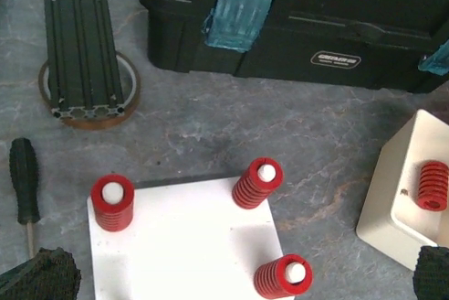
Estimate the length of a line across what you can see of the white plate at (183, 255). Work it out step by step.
Real size ≈ 15.6 cm
Opposite edges: (94, 276), (276, 234)
Size in pixels = √((276 − 94)² + (276 − 234)²) = 187 px
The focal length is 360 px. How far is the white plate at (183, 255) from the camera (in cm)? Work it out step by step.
Distance from the camera = focal length × real size ÷ size in pixels = 360 × 15.6 ÷ 187 = 30.0 cm
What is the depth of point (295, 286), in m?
0.263
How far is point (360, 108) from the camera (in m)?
0.463
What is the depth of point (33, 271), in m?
0.080
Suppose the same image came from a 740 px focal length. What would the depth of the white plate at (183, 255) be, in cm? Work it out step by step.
Distance from the camera = focal length × real size ÷ size in pixels = 740 × 15.6 ÷ 187 = 61.7 cm
